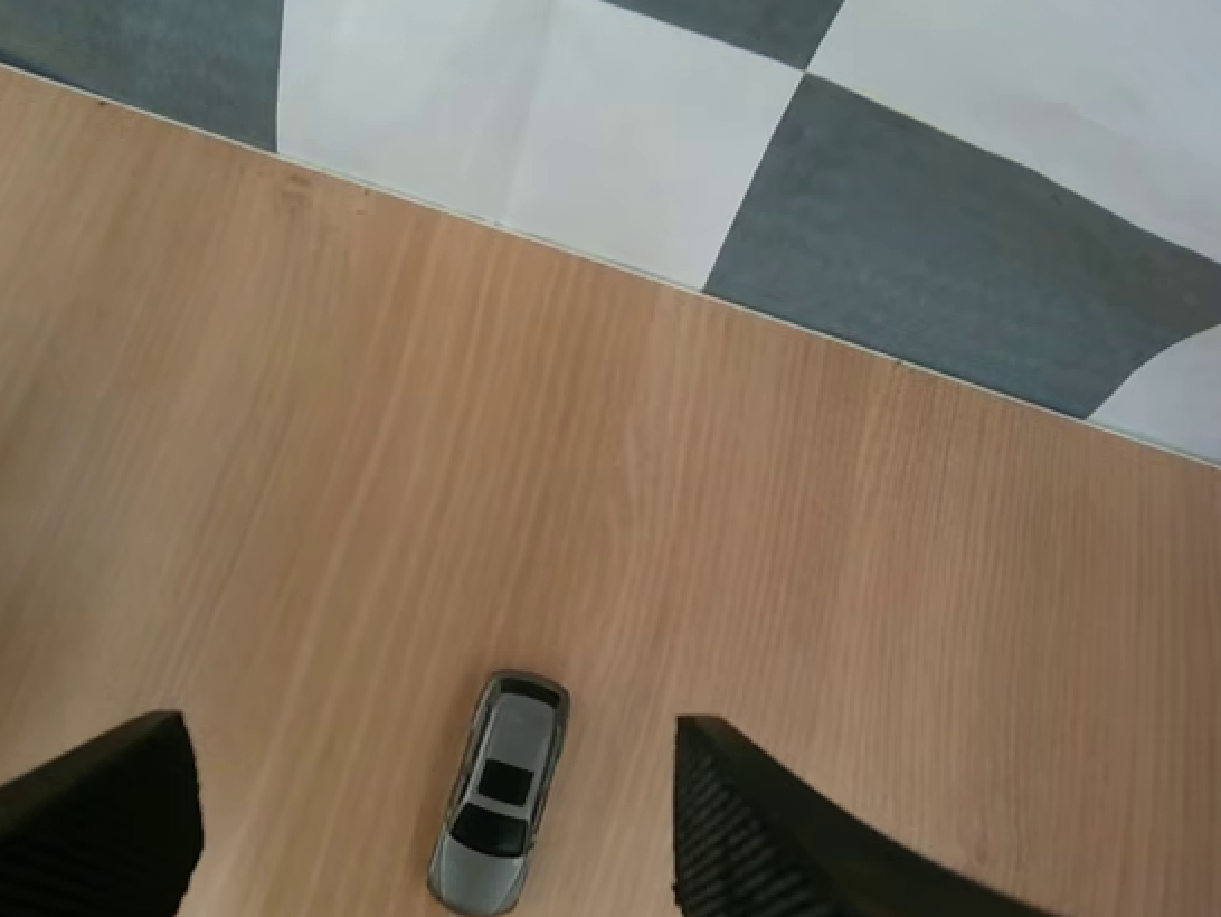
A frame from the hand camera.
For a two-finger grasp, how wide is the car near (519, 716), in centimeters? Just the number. 2.5
